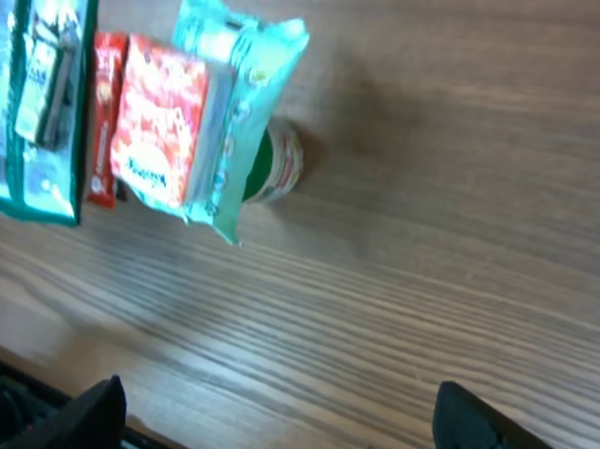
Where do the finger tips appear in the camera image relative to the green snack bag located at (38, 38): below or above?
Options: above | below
below
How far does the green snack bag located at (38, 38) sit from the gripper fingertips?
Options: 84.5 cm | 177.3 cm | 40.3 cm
40.3 cm
